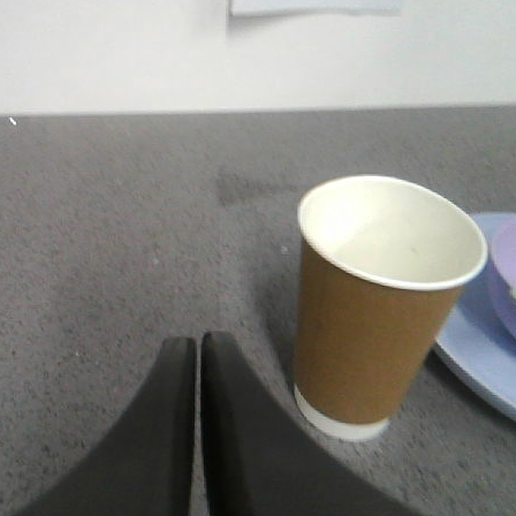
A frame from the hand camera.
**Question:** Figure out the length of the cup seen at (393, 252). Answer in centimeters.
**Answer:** Estimated 14.1 cm.

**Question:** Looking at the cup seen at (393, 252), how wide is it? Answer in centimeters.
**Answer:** It measures about 7.1 cm.

